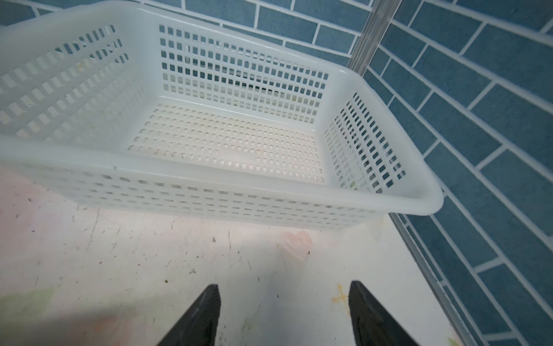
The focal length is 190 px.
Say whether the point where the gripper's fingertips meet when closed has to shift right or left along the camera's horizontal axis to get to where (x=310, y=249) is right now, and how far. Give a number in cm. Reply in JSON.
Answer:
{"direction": "right", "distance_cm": 3.4}

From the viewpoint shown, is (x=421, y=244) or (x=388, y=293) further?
(x=421, y=244)

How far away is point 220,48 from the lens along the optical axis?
28.9cm

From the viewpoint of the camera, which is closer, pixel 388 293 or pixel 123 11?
pixel 388 293

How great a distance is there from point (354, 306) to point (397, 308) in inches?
6.67

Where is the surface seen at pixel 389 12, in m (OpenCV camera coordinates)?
(0.215, -0.314, 0.388)

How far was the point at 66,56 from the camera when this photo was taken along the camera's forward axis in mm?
181

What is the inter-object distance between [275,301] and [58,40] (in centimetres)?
29.6

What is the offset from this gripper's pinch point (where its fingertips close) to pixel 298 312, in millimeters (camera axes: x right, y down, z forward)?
(17, 61, 83)

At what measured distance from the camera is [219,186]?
0.417ft

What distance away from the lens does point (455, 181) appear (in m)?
0.28

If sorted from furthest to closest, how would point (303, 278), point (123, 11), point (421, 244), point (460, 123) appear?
point (421, 244) → point (460, 123) → point (123, 11) → point (303, 278)

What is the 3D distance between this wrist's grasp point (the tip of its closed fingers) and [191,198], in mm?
109

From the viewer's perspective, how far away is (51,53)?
0.17m

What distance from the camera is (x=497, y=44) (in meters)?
0.24

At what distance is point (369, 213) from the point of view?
0.18 metres

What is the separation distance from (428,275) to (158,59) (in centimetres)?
46.2

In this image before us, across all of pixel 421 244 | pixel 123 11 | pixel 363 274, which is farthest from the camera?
pixel 421 244

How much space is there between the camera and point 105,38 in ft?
0.72

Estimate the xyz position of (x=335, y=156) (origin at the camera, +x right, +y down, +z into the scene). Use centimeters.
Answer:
(8.6, -3.6, 30.9)

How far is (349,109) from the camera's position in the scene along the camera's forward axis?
31.2 centimetres

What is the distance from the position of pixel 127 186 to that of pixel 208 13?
1.164ft

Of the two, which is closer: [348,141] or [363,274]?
[363,274]

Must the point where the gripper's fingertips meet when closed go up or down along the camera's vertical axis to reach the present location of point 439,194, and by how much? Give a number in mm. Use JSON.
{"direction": "up", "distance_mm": 40}

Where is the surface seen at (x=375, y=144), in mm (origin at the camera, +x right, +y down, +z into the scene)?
(120, -43, 247)

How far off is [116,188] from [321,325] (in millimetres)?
203

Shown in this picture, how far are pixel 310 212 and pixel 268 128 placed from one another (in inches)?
7.84
